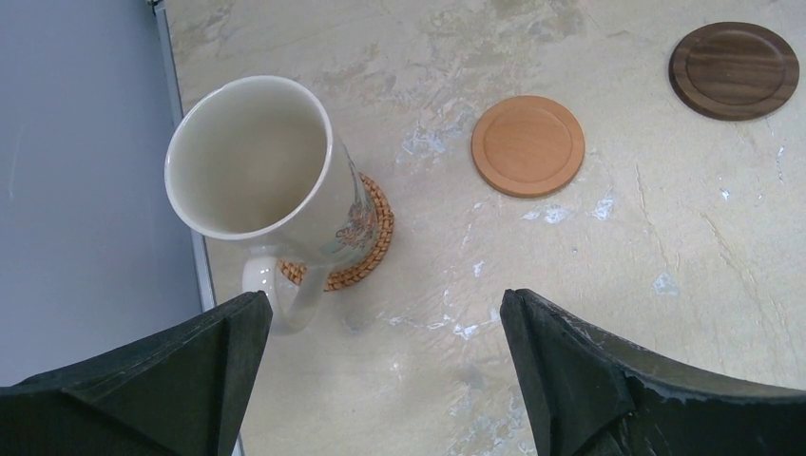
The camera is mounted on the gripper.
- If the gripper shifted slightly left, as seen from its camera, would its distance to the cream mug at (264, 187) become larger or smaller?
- smaller
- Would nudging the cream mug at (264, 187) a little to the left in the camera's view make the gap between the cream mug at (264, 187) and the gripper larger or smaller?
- larger
